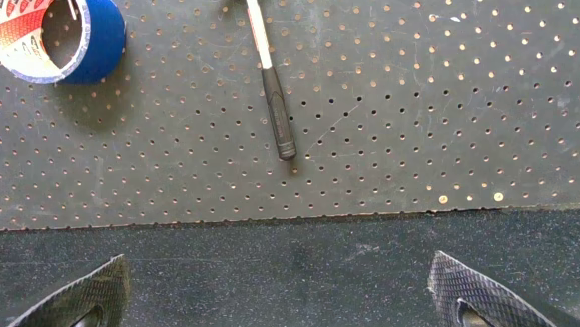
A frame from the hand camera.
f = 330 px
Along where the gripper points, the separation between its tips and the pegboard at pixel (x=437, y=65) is twenty-two centimetres.
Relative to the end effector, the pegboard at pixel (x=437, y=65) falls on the right.
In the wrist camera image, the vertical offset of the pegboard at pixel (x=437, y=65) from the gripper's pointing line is one centimetre up.
